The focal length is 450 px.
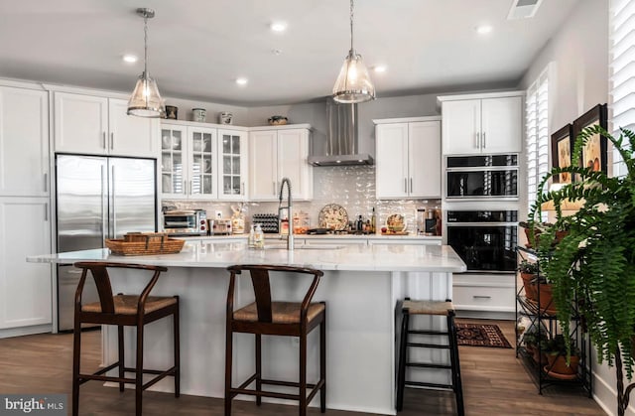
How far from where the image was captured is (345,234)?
543cm

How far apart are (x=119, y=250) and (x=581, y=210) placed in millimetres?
2538

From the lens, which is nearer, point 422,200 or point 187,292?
point 187,292

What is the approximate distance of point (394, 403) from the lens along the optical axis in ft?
8.55

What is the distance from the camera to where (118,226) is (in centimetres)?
477

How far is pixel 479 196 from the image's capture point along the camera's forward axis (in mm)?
4883

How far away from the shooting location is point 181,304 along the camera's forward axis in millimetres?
2922

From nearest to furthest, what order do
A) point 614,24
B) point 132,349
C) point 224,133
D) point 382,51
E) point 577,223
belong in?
1. point 577,223
2. point 614,24
3. point 132,349
4. point 382,51
5. point 224,133

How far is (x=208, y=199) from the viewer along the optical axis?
5750mm

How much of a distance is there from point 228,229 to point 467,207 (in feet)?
9.65

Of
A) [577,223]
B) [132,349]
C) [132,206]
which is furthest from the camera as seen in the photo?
[132,206]

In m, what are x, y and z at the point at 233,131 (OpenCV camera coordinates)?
(-1.09, -0.99, 5.84)

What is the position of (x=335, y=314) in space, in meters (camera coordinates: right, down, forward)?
(0.11, 0.63, 2.68)

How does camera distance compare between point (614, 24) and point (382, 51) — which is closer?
point (614, 24)

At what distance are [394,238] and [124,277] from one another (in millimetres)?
2987

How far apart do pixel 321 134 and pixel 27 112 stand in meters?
3.33

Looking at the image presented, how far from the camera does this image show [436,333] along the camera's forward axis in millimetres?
2729

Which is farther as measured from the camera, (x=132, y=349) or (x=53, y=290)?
(x=53, y=290)

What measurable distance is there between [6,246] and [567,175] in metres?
5.07

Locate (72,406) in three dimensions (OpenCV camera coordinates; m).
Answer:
(-1.44, 1.17, 2.64)

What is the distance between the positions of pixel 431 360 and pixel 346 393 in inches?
24.4

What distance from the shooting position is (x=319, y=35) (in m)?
3.77

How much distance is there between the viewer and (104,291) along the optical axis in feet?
8.12
